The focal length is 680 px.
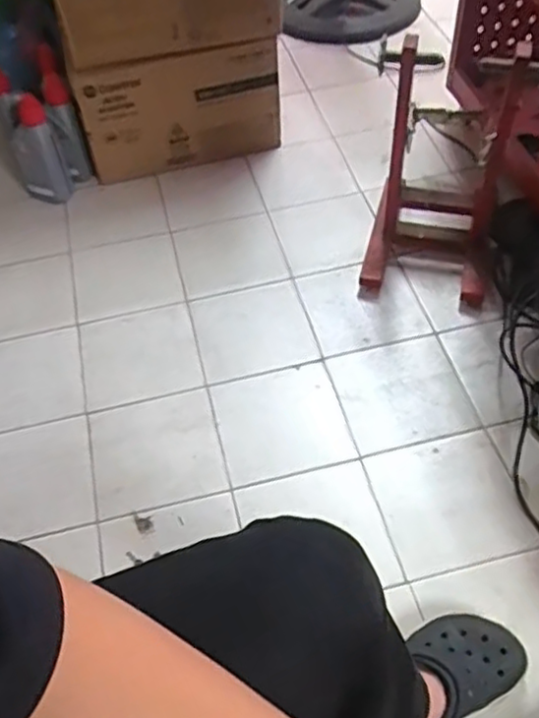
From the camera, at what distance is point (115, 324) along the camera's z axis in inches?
49.45

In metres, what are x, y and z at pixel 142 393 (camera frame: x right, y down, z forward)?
(-0.214, 0.059, 1.139)

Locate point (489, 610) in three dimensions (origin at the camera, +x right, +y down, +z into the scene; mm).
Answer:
(288, 329, 881)

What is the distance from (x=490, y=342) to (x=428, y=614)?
0.491 meters

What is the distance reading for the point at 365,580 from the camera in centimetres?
41.8

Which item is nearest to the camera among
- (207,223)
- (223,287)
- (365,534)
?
(365,534)

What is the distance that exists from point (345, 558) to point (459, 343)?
838 mm

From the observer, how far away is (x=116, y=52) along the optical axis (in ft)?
4.229

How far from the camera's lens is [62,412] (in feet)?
3.705

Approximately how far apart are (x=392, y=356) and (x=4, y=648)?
0.963 meters

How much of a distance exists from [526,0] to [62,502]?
1.389 m

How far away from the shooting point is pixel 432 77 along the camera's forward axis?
1.618 m

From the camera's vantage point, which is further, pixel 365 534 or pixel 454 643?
pixel 365 534

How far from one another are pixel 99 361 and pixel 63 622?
3.045 ft

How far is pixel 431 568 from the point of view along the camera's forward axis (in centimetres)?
92.9

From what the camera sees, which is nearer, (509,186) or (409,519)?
(409,519)

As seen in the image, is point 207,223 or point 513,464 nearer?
point 513,464

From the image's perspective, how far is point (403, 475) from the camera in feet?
3.378

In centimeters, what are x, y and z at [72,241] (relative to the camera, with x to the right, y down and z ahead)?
(-40.7, -24.2, 140.9)

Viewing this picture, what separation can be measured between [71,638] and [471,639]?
0.661 metres

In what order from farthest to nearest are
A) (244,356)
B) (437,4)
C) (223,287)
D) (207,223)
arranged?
(437,4), (207,223), (223,287), (244,356)

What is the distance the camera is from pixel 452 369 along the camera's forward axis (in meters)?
1.140

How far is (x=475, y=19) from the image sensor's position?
147.8cm
